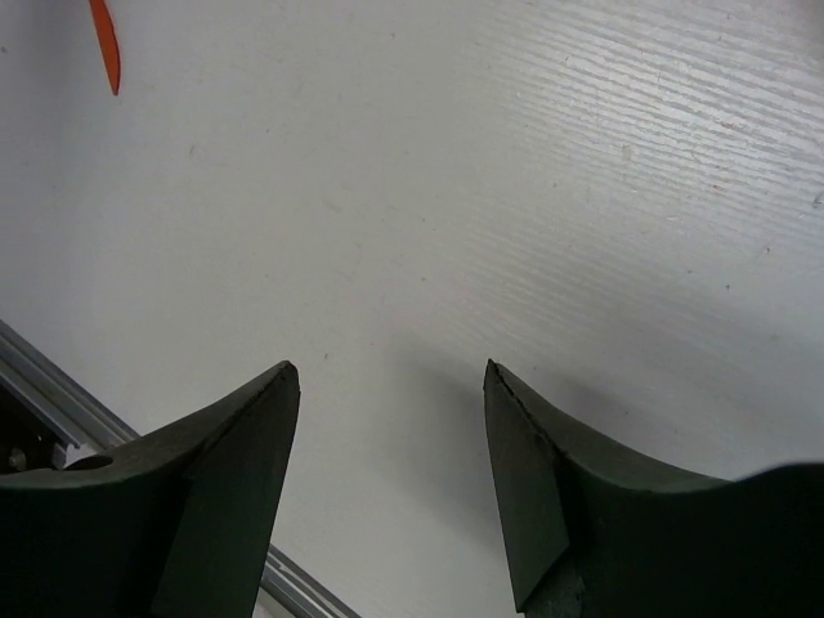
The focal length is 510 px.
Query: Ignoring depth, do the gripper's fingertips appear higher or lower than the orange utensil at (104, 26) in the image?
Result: lower
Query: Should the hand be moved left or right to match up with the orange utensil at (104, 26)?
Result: left
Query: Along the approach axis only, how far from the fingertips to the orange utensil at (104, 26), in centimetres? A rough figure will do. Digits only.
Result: 25
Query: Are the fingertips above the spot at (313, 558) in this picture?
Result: yes
